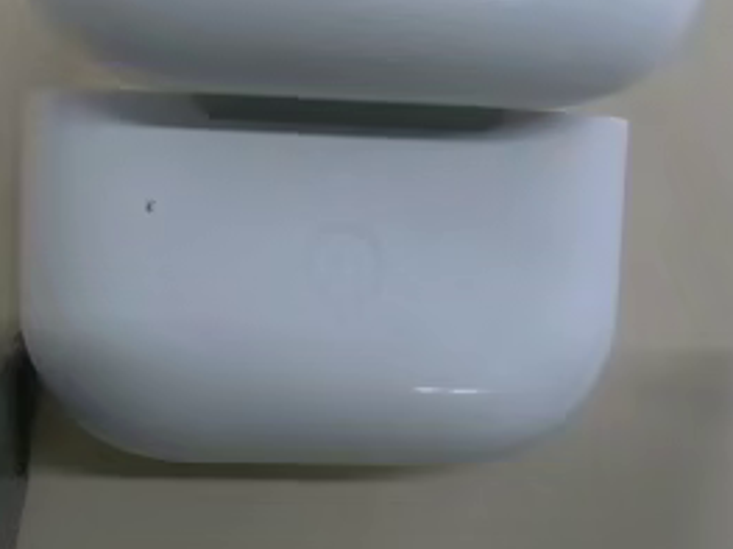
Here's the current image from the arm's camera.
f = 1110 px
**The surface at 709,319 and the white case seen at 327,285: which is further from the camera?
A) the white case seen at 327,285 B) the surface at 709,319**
B

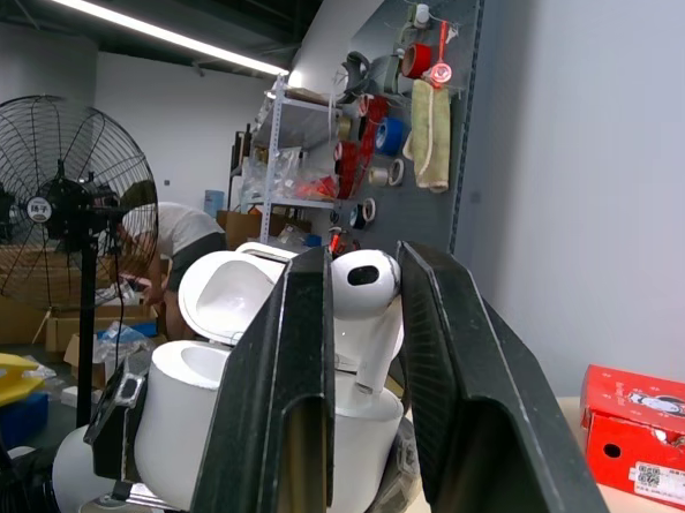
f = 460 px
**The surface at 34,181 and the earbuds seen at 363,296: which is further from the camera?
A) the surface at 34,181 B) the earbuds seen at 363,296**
A

